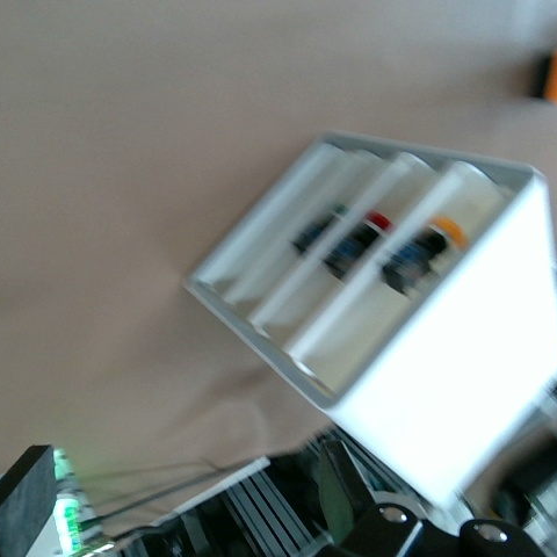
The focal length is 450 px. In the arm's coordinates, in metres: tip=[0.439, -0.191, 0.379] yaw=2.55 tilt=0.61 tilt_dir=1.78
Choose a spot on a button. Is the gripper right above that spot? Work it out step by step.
Button: pixel (443, 236)
Going straight down, the gripper lands at: (41, 189)
Gap right in the picture ≈ 0.321 m
Gap up in the picture ≈ -0.033 m
Picture right, in the arm's axes = (cos(yaw), sin(yaw)) = (cos(2.55), sin(2.55)) = (-0.830, 0.558)
Picture up, in the arm's axes = (-sin(yaw), cos(yaw)) = (-0.558, -0.830)
Move = gap right * picture right + gap up * picture up = 0.321 * (-0.830, 0.558) + (-0.033) * (-0.558, -0.830) = (-0.248, 0.207) m
Goal = tip + move = (0.439, -0.191) + (-0.248, 0.207) = (0.191, 0.016) m
Length of the move = sqrt((-0.248)^2 + 0.207^2) = 0.323 m
Lined up (within 0.02 m)? 0.323 >= 0.02, so no
